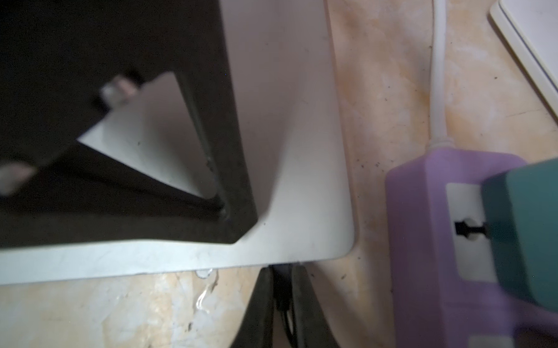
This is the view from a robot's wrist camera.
quick q: the grey laptop @ (302, 176) under 2 inches from the cam? (Y/N) Answer: N
What is the depth value of the black charger plug @ (282, 293)? Measure in inches. Answer: 3.7 inches
Identify whichever of the surface at (229, 180) and the surface at (331, 304) lies farther from the camera. Answer: The surface at (331, 304)
Work out how far the surface at (313, 262) is from the camera's viewpoint. Measure in inches. Answer: 4.1 inches
Find the depth of the surface at (277, 300). Measure in inches. Answer: 3.7 inches
need distance the grey laptop @ (302, 176) to the black charger plug @ (282, 293)
Measure in inches. Answer: 2.0 inches
Where along the depth axis is the surface at (325, 83), counting from the camera? Measure in inches. Answer: 4.5 inches
How far from the camera would you say the surface at (121, 289) is? Measure in inches. Answer: 3.8 inches
